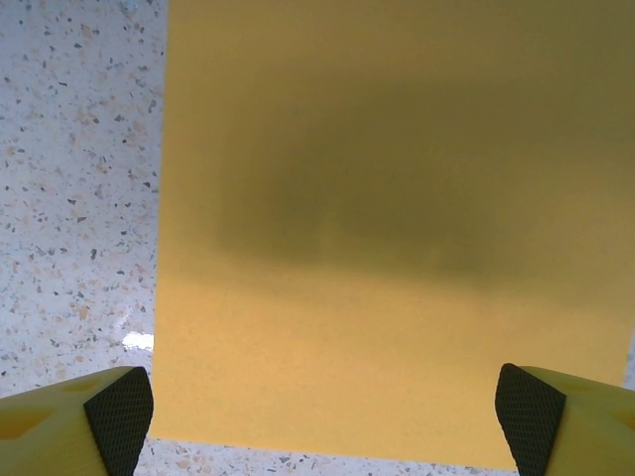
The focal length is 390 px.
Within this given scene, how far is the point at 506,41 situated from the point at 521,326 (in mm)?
108

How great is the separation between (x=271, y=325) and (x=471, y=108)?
0.11 metres

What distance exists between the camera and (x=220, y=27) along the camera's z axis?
0.463ft

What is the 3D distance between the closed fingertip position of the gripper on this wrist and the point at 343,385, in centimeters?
6.9

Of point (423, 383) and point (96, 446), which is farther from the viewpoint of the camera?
point (423, 383)

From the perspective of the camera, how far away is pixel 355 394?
0.518 ft

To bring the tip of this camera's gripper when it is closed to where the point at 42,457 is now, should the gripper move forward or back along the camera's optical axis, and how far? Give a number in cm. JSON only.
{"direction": "back", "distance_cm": 3.4}

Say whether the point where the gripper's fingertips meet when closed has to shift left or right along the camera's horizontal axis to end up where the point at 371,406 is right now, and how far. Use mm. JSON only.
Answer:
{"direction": "right", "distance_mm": 20}

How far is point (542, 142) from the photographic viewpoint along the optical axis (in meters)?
0.14

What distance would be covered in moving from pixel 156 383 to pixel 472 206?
145mm

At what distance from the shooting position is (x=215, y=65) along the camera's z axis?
0.14 metres

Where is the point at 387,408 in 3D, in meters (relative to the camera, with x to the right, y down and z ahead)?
(0.028, 0.068, 0.159)

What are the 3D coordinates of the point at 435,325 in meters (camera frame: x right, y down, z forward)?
(0.046, 0.033, 0.154)

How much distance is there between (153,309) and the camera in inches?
6.11

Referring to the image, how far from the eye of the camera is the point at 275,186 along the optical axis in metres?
0.15

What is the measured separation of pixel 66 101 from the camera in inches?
5.73

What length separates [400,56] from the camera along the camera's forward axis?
0.14 m

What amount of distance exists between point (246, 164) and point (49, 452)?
10.8cm

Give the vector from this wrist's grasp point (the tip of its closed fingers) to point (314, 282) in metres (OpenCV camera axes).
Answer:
(-0.003, -0.019, 0.059)

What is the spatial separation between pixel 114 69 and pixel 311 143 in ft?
0.26

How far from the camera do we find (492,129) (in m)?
0.14

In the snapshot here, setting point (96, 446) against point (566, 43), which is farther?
point (566, 43)

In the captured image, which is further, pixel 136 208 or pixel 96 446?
pixel 136 208

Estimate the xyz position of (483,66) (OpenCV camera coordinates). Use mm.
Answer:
(60, -64, 141)

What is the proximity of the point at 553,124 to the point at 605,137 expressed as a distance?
20 mm
